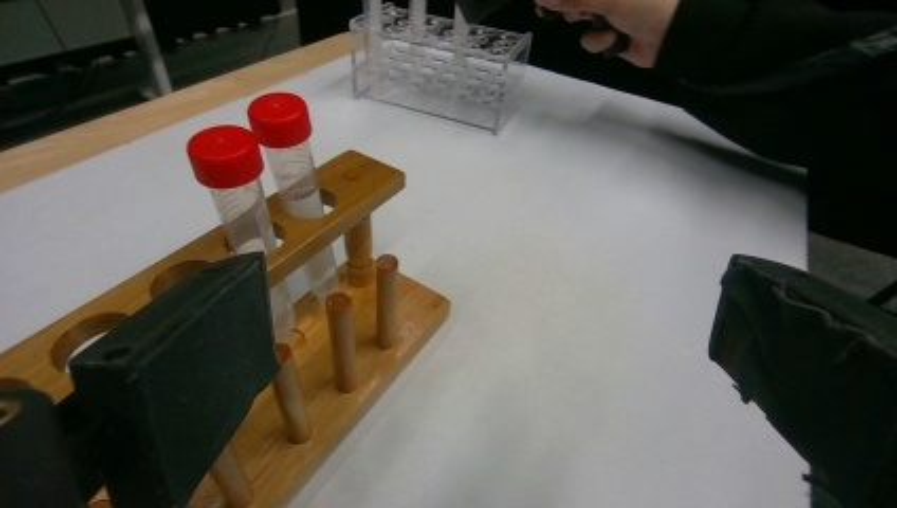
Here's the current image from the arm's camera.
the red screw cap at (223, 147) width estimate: 2.0cm
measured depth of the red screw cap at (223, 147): 14.0cm
